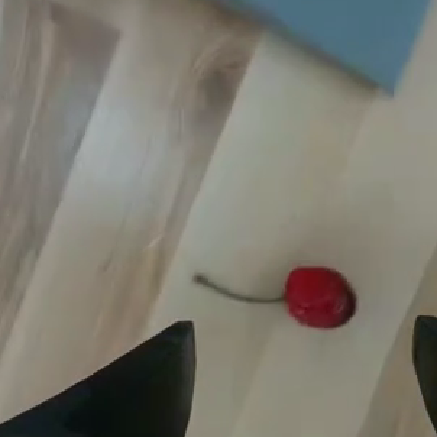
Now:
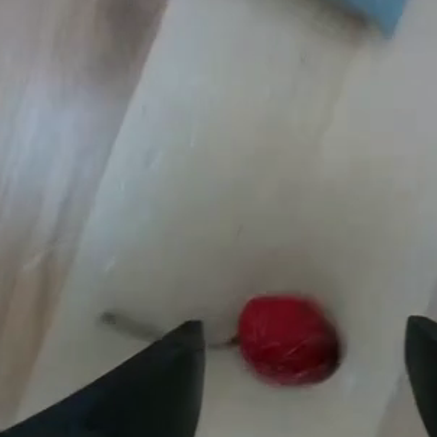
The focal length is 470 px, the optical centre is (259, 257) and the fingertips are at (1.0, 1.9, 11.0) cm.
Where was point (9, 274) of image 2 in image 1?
[137, 252]
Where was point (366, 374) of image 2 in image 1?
[375, 325]
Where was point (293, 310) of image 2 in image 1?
[323, 275]
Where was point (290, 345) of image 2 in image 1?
[319, 300]
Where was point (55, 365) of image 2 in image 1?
[164, 310]
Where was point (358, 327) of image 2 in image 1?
[367, 291]
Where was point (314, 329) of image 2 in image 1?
[337, 289]
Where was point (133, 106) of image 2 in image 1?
[221, 141]
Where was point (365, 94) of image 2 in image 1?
[374, 134]
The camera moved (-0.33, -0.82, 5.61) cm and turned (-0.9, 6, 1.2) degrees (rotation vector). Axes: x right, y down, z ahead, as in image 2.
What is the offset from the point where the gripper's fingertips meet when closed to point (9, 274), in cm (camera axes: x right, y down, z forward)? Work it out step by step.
In image 1: (137, 252)
Lens distortion: small
Without the rotation = (137, 252) rotated by (0.9, -6, -1.2) degrees = (83, 247)
Disparity in x = 83 − 9 = 74 px
Pixels from centre = 83 − 259 = -176 px
Depth = (focal length × move right − pixels from centre × move ahead) / disparity = (470 × (-0.33) − (-176) × 5.61) / 74 = (-155.1 − (-987.36)) / 74 = 832.26 / 74 = 11.2 cm
Right of the camera = (x − centre x) × depth / focal length = (9 − 259) × 11.2 / 470 = -6.0 cm
Down from the camera = (y − centre y) × depth / focal length = (274 − 257) × 11.2 / 470 = 0.4 cm
From the fingertips = (right, down, depth) − fingertips = (-6.0, 0.4, 11.2) − (1.0, 1.9, 11.0) = (-7.0, -1.5, 0.2) cm
Would closing now pinch that exact spot? no
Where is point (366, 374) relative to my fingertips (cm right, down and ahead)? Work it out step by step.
In image 1: (375, 325)
Lens distortion: small
Without the rotation = (375, 325) rotated by (0.9, -6, -1.2) degrees = (325, 314)
Disparity in y = 314 − 374 = -60 px
Pixels from centre = 314 − 257 = 57 px
Depth = (focal length × move down − pixels from centre × move ahead) / disparity = (470 × (-0.82) − 57 × 5.61) / (-60) = (-385.4 − 319.77) / (-60) = -705.17 / (-60) = 11.8 cm
Right of the camera = (x − centre x) × depth / focal length = (366 − 259) × 11.8 / 470 = 2.7 cm
Down from the camera = (y − centre y) × depth / focal length = (374 − 257) × 11.8 / 470 = 2.9 cm
From the fingertips = (right, down, depth) − fingertips = (2.7, 2.9, 11.8) − (1.0, 1.9, 11.0) = (1.7, 1.0, 0.8) cm
Would closing now pinch that exact spot? maybe
